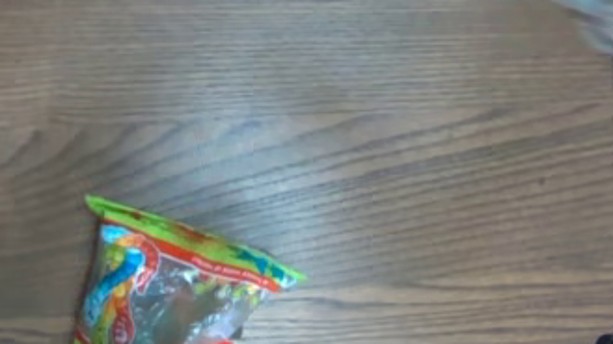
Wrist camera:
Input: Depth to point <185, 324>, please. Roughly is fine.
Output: 0.36 meters, roughly.
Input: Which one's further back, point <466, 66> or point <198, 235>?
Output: It's point <466, 66>.
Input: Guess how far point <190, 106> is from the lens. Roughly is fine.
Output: 0.41 meters or so.
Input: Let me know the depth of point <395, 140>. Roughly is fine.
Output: Depth: 0.44 meters.
